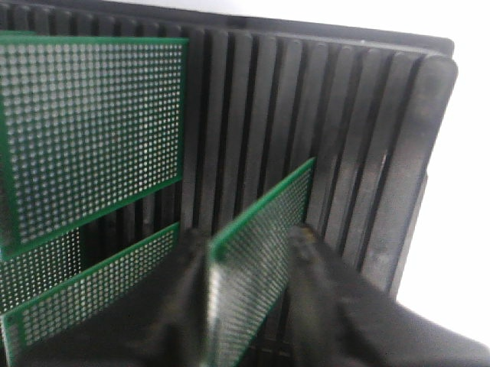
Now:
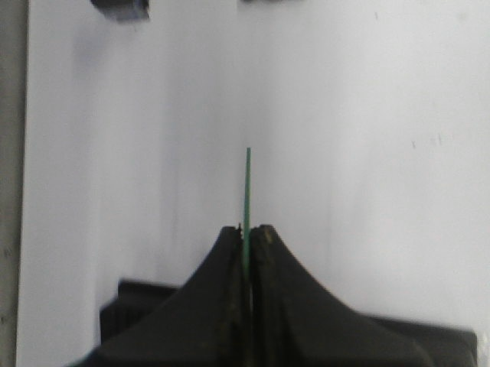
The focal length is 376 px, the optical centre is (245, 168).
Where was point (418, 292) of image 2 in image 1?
out of view
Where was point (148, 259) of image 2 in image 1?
out of view
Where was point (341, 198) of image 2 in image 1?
out of view
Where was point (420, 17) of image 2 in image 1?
out of view
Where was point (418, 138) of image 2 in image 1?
out of view
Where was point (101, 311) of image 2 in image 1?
out of view
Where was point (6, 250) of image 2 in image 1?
out of view
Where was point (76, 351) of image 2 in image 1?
out of view
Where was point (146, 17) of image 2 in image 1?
out of view
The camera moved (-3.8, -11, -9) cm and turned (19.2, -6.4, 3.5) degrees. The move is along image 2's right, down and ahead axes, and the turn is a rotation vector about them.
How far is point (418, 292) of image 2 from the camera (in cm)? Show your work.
In image 1: out of view, so can't triangulate
Depth by eye ≈ 25.6 cm
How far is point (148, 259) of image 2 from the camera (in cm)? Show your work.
In image 1: out of view, so can't triangulate
Depth by eye ≈ 30.6 cm
